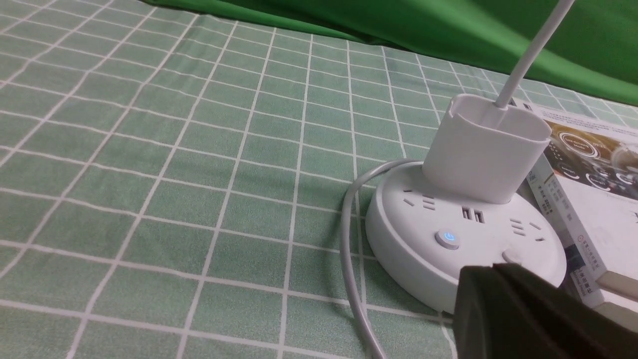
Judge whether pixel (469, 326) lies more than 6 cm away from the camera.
yes
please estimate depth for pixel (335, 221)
I'd say 32.2 cm.
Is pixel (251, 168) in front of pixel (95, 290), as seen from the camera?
no
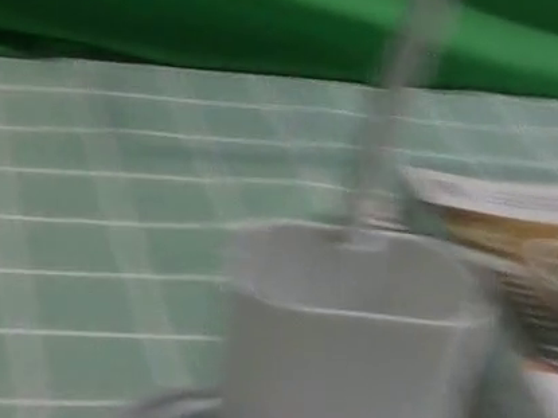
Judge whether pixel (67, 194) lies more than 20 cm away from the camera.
yes
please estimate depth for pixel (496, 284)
I'd say 43.5 cm.
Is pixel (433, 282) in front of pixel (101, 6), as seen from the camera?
yes
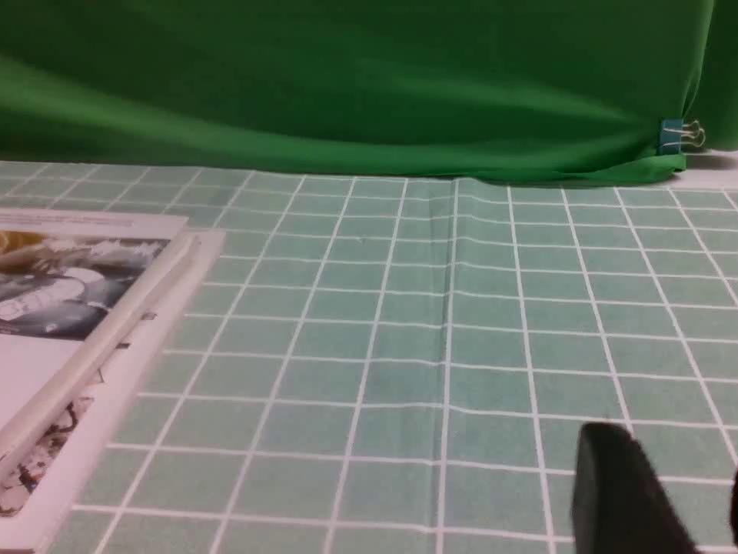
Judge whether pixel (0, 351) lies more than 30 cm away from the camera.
yes
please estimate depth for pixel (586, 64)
I'd say 52.9 cm.
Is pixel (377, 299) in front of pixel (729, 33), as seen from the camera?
yes
